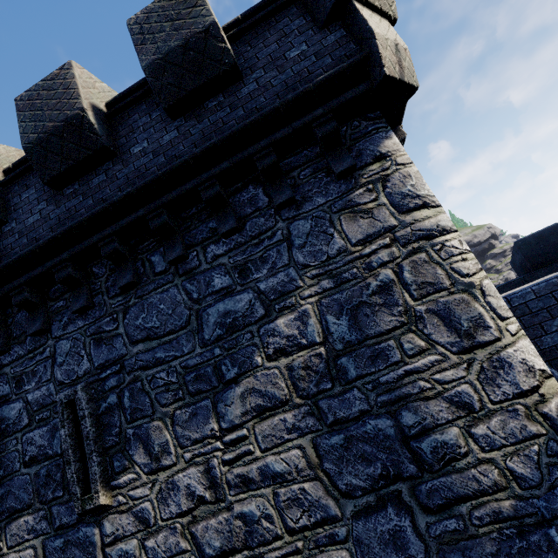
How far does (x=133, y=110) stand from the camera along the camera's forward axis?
496 centimetres

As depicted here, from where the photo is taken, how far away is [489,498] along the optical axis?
3135 mm

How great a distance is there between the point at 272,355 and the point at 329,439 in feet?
4.29

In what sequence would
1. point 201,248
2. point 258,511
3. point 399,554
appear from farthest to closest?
point 201,248
point 258,511
point 399,554

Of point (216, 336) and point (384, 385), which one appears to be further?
point (216, 336)

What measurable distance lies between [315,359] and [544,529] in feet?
9.64

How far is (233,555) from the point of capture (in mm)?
3680

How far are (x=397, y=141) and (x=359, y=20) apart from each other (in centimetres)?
174

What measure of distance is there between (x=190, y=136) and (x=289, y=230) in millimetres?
2252

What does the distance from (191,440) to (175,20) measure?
6.43m

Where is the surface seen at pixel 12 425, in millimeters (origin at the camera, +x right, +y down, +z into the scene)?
(-4732, 2595, 4957)

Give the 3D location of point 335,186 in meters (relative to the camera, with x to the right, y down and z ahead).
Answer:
(0.86, -1.42, 4.27)

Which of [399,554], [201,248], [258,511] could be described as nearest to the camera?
[399,554]

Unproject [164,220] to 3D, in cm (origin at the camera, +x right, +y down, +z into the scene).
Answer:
(-185, -95, 451)

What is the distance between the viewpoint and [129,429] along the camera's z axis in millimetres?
4379

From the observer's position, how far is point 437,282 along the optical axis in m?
3.67

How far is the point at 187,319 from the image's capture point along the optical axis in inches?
177

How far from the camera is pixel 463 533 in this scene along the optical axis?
10.3 feet

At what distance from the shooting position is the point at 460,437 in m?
3.30

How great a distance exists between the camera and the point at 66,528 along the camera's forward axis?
434 centimetres

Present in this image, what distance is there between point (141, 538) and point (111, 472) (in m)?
1.01

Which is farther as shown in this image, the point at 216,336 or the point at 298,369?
the point at 216,336

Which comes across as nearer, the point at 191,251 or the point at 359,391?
the point at 359,391
